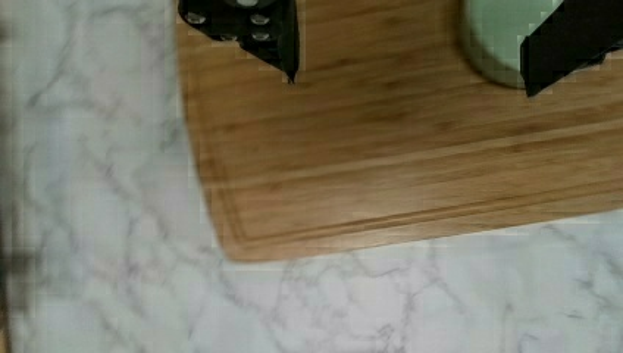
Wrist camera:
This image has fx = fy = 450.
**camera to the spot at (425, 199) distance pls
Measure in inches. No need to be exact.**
16 in

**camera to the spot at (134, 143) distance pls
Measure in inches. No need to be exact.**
17 in

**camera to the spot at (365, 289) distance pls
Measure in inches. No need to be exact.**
16 in

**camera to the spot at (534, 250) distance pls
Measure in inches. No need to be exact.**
16 in

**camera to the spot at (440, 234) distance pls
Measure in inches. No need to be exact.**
16 in

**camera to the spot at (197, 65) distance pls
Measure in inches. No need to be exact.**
16 in

